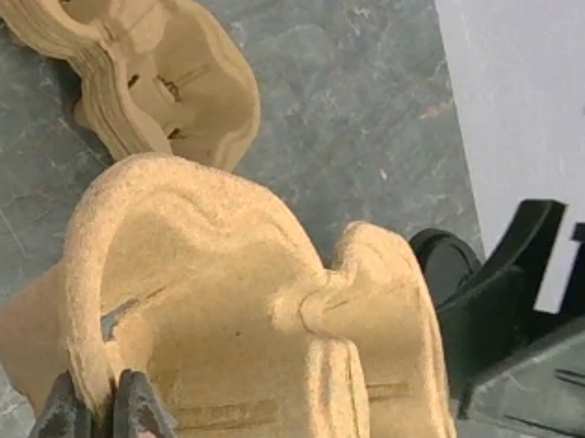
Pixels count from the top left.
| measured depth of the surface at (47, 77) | 19.6 inches |
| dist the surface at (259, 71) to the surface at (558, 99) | 13.4 inches |
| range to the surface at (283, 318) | 7.9 inches |
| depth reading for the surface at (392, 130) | 30.8 inches |
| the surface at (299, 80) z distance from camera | 27.2 inches |
